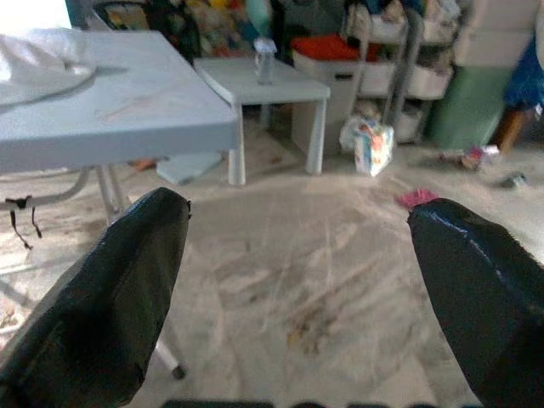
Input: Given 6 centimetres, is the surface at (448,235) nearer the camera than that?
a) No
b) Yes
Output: a
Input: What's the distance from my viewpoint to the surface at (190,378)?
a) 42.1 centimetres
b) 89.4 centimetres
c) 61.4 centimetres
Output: b
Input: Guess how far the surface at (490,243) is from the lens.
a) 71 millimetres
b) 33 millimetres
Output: a
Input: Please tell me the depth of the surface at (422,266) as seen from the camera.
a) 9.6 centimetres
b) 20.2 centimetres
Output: a
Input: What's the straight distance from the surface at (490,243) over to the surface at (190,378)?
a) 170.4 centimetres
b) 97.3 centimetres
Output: b
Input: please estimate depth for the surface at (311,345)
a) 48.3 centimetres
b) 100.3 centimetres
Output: b
